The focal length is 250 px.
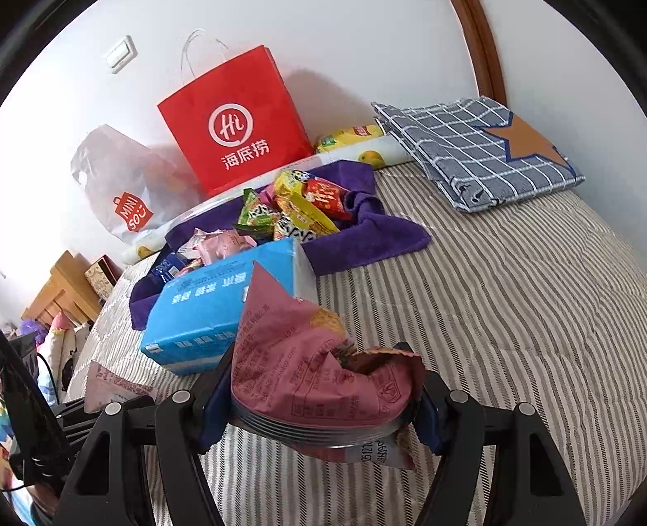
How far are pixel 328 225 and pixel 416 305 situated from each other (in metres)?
0.12

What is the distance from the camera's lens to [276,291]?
101mm

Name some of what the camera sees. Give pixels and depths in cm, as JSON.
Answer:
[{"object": "crumpled dark pink snack bag", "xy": [307, 365], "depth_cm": 8.3}, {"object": "folded checked cloth", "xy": [476, 147], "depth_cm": 30.1}]

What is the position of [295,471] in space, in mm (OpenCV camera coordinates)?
(-18, 131, 119)

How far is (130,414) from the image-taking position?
0.191 feet

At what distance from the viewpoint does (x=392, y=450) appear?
7.8 cm

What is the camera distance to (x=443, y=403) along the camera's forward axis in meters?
0.07

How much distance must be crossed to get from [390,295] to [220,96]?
0.42 meters

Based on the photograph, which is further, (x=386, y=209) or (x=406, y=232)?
(x=386, y=209)

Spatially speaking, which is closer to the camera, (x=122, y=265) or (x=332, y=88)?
(x=332, y=88)

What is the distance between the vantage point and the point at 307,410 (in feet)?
0.23

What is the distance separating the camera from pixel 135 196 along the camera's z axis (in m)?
0.41

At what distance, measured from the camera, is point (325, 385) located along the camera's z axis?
7.7cm

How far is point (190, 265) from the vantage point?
299 mm

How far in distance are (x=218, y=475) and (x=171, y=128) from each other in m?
0.52

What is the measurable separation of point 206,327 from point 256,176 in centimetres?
36.2

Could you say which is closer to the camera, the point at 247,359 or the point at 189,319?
the point at 247,359

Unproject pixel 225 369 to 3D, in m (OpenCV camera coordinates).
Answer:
(-0.038, 0.041, 0.087)
